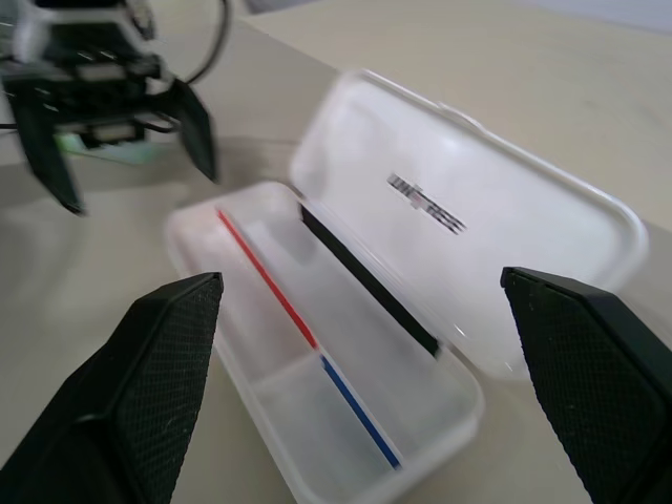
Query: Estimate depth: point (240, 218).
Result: Approx. 11.4 in
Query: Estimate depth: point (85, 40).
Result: Approx. 8.4 in
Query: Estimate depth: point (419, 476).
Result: Approx. 6.3 in
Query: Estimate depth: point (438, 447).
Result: Approx. 6.6 in
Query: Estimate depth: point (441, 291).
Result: Approx. 8.4 in
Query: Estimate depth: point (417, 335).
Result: Approx. 8.3 in
